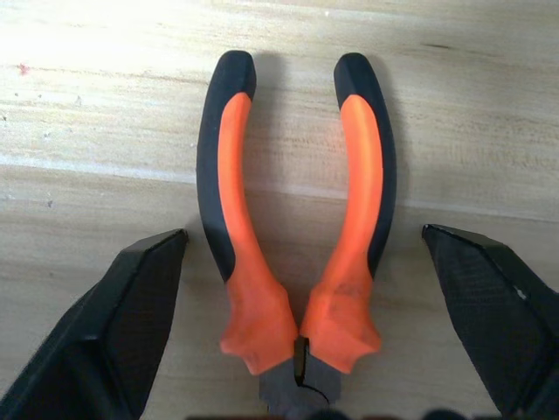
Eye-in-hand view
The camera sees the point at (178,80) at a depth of 11.3 cm.
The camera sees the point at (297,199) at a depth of 10.9 cm.
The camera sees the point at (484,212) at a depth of 11.2 cm.
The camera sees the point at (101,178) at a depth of 10.8 cm.
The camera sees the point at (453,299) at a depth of 8.6 cm.
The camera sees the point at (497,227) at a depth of 11.1 cm.
